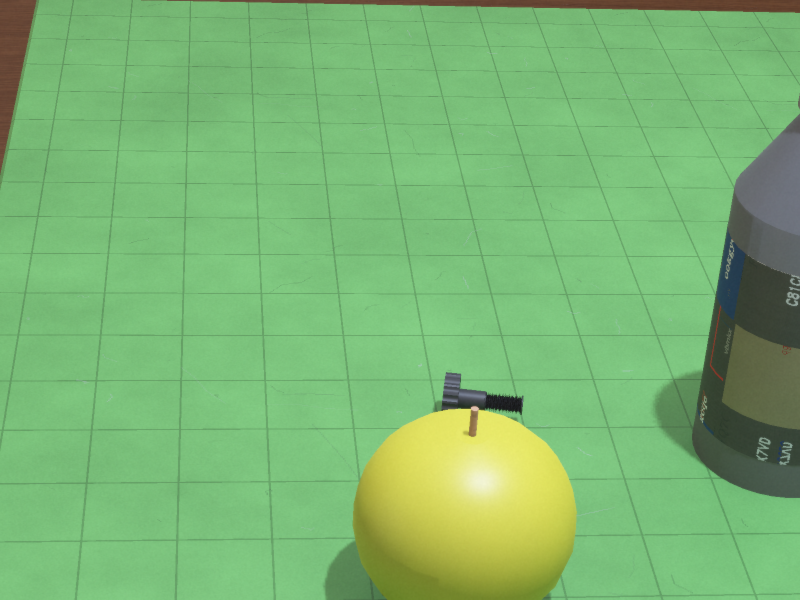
the depth at the bolt located at (475, 397)? -> 0.71 m
What is the direct line distance between the bolt located at (475, 397) and the spot at (706, 305)? -> 0.14 m
Relative to the camera, is the spot at (618, 410) nearer than the spot at (543, 576)? -> No
depth from camera for the spot at (757, 267) -> 0.65 m
Going by depth from the camera, is the spot at (367, 342) the nearer one relative to the spot at (574, 131)? -> Yes
